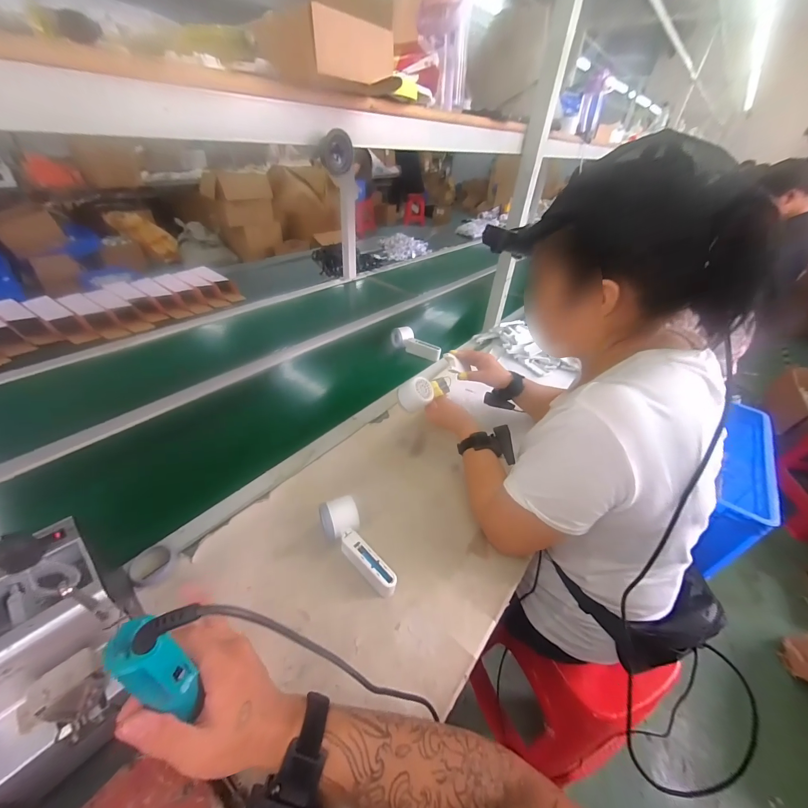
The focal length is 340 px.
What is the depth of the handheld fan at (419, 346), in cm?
97.9
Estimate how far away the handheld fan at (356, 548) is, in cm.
49.9
